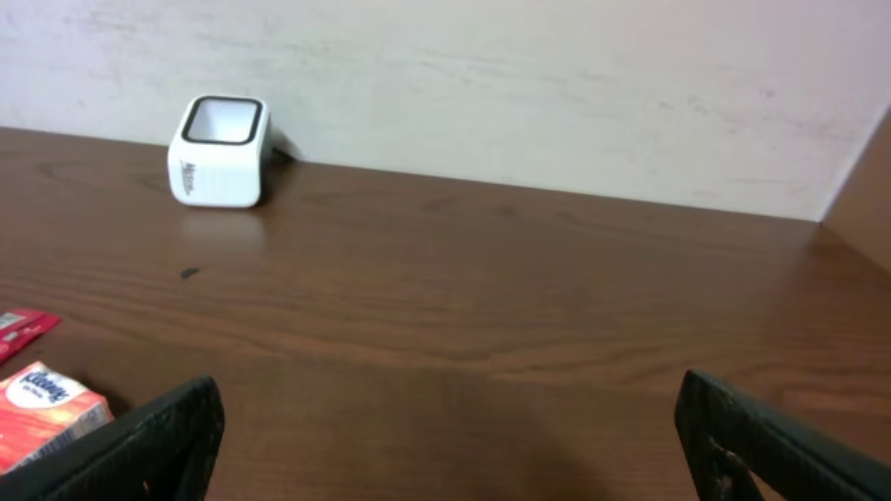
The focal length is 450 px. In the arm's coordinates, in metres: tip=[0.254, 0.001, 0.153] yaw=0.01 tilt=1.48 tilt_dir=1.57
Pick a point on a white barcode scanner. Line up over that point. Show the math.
White barcode scanner: at (220, 146)
Spot straight below the gripper: below the image
Gap right in the image ≈ -0.217 m
Gap up in the image ≈ 0.376 m
Image right, in the arm's axes = (cos(yaw), sin(yaw)) = (cos(0.01), sin(0.01)) = (1.000, 0.010)
Image up, in the arm's axes = (-sin(yaw), cos(yaw)) = (-0.010, 1.000)
Move = gap right * image right + gap up * image up = -0.217 * (1.000, 0.010) + 0.376 * (-0.010, 1.000) = (-0.221, 0.374) m
Target = tip + move = (0.254, 0.001) + (-0.221, 0.374) = (0.033, 0.375) m
Distance to move = sqrt((-0.221)^2 + 0.374^2) = 0.434 m
Lined up to begin with (within 0.02 m)? 0.434 >= 0.02, so no
